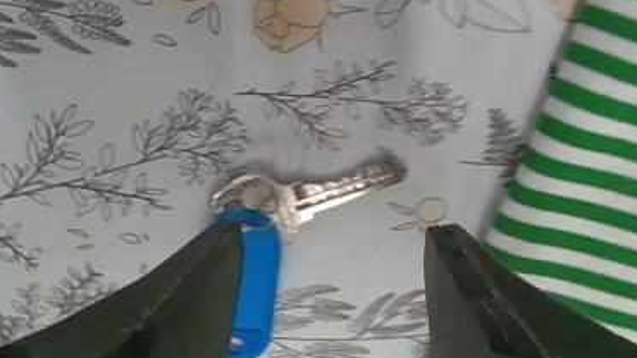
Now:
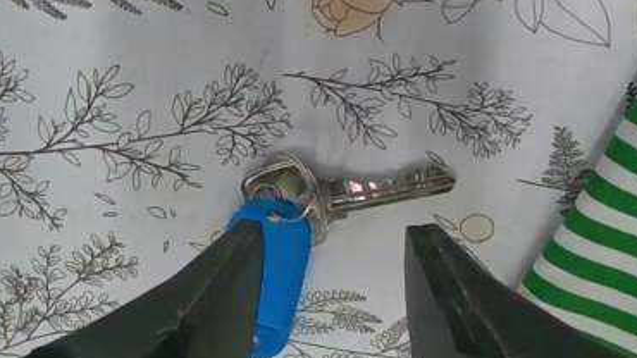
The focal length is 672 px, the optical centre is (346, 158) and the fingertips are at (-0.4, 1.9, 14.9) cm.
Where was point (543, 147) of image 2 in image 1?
[480, 129]
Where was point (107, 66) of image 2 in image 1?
[64, 106]
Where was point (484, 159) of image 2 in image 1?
[430, 147]
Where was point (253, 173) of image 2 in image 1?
[218, 189]
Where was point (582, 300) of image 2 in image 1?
[537, 262]
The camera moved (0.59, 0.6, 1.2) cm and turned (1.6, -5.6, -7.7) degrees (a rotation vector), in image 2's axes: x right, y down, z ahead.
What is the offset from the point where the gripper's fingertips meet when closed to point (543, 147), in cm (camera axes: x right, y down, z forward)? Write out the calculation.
Same point in image 1: (480, 129)
Lens distortion: small
Corrected for the turn = (480, 129) rotated by (-1.6, 5.6, 7.7) degrees = (551, 170)
Shift in y = 170 - 147 = 23 px
Pixels from centre = 170 - 158 = 12 px
Depth = (focal length * move down - pixels from centre * move ahead) / shift = (672 * 0.6 - 12 * 1.2) / 23 = (403.2 - 14.4) / 23 = 388.8 / 23 = 16.9 cm
Right of the camera = (x - centre x) * depth / focal length = (543 - 346) * 16.9 / 672 = 5.0 cm
Down from the camera = (y - centre y) * depth / focal length = (147 - 158) * 16.9 / 672 = -0.3 cm
Offset = (right, down, depth) - fingertips = (5.0, -0.3, 16.9) - (-0.4, 1.9, 14.9) = (5.4, -2.2, 2.0) cm
Is that point where the fingertips would close? no
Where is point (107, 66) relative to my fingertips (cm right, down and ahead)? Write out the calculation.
Same point in image 1: (64, 106)
Lens distortion: small
Corrected for the turn = (64, 106) rotated by (-1.6, 5.6, 7.7) degrees = (147, 95)
Shift in x = 147 - 107 = 40 px
Pixels from centre = 147 - 346 = -199 px
Depth = (focal length * move right - pixels from centre * move ahead) / shift = (672 * 0.59 - (-199) * 1.2) / 40 = (396.48 - (-238.8)) / 40 = 635.28 / 40 = 15.9 cm
Right of the camera = (x - centre x) * depth / focal length = (107 - 346) * 15.9 / 672 = -5.7 cm
Down from the camera = (y - centre y) * depth / focal length = (66 - 158) * 15.9 / 672 = -2.2 cm
Offset = (right, down, depth) - fingertips = (-5.7, -2.2, 15.9) - (-0.4, 1.9, 14.9) = (-5.3, -4.1, 1.0) cm
Is that point where the fingertips would close? no
